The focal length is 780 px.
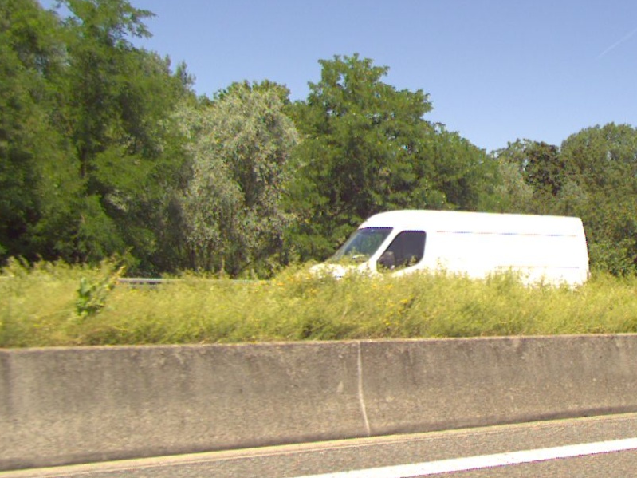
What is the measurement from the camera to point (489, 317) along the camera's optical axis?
8.02 metres

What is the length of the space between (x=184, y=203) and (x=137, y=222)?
6.54m

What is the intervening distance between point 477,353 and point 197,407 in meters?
2.83

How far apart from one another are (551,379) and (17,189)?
2503 centimetres

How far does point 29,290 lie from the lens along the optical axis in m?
7.64

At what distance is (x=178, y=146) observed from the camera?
34928mm

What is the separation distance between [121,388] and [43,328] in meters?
0.97

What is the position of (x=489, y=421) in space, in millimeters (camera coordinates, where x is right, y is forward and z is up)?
(1643, 7363, -1690)

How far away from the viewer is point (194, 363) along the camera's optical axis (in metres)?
6.65

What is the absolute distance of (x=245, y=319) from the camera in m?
7.30

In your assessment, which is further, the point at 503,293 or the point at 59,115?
the point at 59,115

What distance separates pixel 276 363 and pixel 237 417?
55 centimetres

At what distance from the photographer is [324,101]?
35.8 m

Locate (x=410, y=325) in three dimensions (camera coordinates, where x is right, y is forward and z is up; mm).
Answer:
(958, 8012, -851)

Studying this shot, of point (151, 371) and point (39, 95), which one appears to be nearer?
point (151, 371)

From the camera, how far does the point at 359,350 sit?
23.8 feet

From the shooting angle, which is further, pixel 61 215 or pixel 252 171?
pixel 252 171

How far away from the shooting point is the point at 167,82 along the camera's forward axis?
124 ft

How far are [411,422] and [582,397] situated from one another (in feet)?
6.92

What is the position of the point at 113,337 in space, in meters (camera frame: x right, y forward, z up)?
(-1.64, 6.67, -0.78)

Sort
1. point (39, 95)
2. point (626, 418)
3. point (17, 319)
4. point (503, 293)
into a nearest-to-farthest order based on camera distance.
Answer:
point (17, 319) → point (626, 418) → point (503, 293) → point (39, 95)

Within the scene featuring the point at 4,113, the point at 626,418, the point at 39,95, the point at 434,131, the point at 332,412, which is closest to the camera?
the point at 332,412

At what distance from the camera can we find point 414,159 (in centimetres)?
3653
